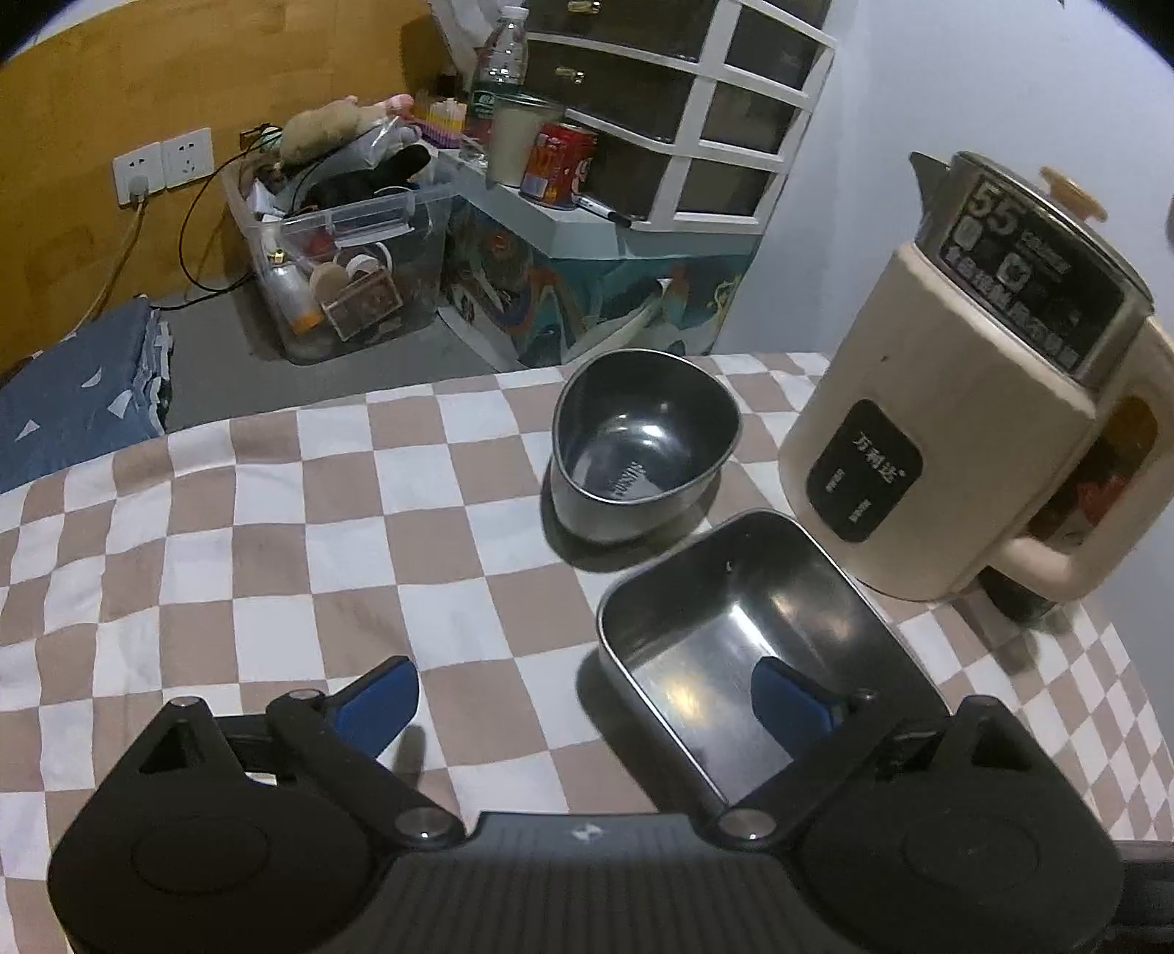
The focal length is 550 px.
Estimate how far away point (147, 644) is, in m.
0.17
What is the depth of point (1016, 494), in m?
0.19
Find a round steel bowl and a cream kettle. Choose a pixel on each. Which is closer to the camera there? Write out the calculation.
Round steel bowl: pixel (646, 428), depth ≈ 28.1 cm
Cream kettle: pixel (988, 415), depth ≈ 17.5 cm
Comparison: 17.5 < 28.1
Answer: cream kettle
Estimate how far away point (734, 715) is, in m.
0.21
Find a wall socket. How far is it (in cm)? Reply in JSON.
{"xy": [189, 160], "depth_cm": 51.1}
